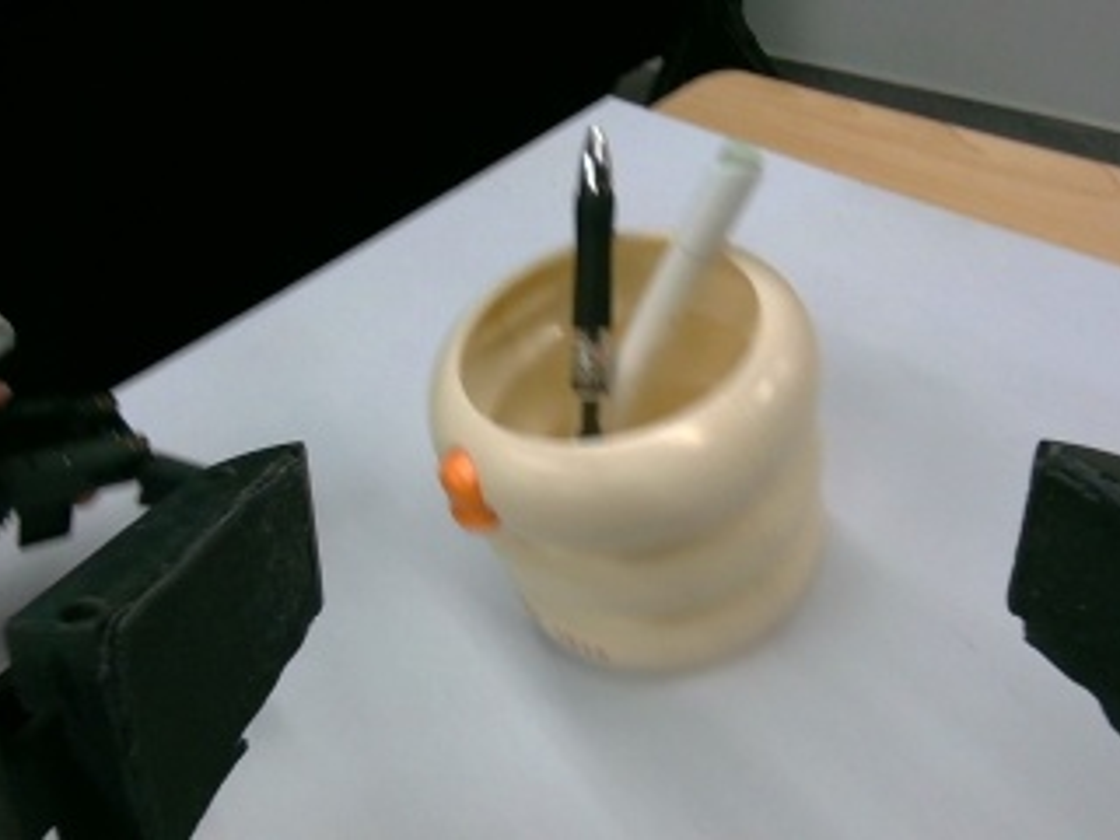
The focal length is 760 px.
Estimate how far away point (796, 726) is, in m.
0.212
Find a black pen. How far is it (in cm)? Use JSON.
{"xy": [593, 197], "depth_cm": 20.1}
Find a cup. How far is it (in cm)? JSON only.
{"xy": [649, 523], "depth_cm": 16.8}
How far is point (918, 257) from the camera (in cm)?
33.2
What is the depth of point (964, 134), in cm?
42.2
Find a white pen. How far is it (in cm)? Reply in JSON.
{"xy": [701, 236], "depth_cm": 19.1}
